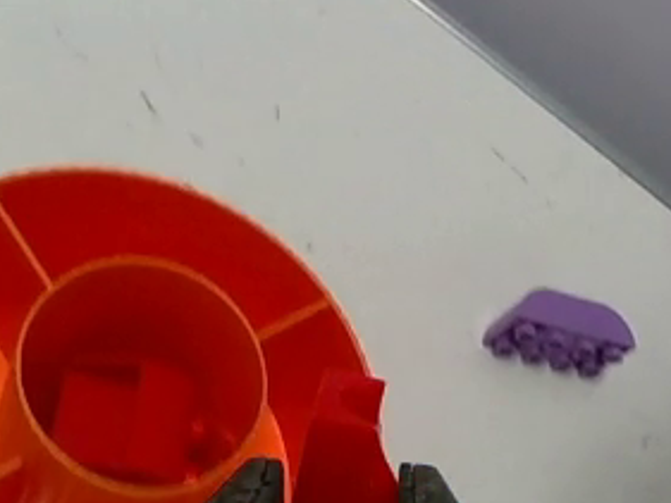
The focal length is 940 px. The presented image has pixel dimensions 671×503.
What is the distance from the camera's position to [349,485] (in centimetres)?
13.9

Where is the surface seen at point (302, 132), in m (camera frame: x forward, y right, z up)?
(0.447, -0.015, 0.054)

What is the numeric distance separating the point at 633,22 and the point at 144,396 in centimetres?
40.0

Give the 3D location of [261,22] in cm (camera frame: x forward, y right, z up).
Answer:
(47.2, -3.5, 10.9)

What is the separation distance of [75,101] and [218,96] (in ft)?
0.213

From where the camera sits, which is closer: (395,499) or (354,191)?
(395,499)

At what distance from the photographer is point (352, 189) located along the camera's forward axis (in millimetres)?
443

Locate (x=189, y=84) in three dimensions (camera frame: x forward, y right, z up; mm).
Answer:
(435, -64, 73)

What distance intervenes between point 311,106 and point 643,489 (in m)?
0.240

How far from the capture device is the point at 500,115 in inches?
20.07

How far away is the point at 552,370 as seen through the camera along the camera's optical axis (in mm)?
435

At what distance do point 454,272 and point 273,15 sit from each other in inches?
6.11

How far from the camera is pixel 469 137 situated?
49.2 centimetres

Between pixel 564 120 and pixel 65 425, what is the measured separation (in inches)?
14.41

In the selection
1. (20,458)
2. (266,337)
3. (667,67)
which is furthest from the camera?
(667,67)

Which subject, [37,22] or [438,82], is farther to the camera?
[438,82]

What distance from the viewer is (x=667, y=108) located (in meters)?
0.562

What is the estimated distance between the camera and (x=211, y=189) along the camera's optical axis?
411 mm

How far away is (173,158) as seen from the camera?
1.351ft

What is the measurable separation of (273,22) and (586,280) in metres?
0.201

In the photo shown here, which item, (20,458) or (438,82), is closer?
(20,458)

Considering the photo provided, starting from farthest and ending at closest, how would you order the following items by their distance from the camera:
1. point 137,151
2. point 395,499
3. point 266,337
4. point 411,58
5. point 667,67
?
point 667,67, point 411,58, point 137,151, point 266,337, point 395,499

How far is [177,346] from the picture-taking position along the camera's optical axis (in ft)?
0.846
